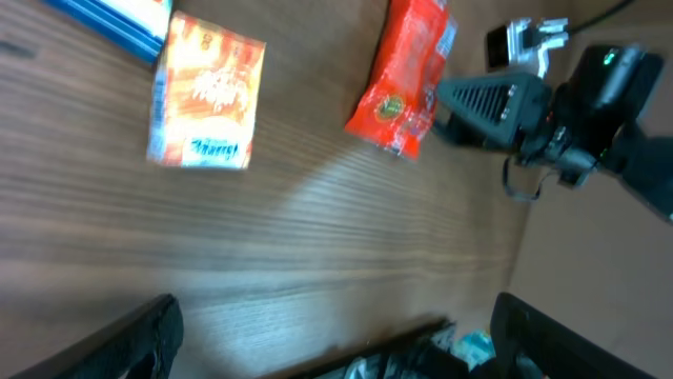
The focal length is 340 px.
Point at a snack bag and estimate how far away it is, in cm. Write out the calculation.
Position in the image: (208, 72)
Edges: (196, 167), (215, 25)
Apparent span = sqrt((215 - 196)**2 + (167 - 25)**2) = 143 px
Actual span ~ 7.5 cm
Distance = focal length * actual span / apparent span = 340 * 7.5 / 143 = 17.8 cm
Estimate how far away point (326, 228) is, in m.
0.32
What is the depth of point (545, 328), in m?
0.07
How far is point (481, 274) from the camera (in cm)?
70.5
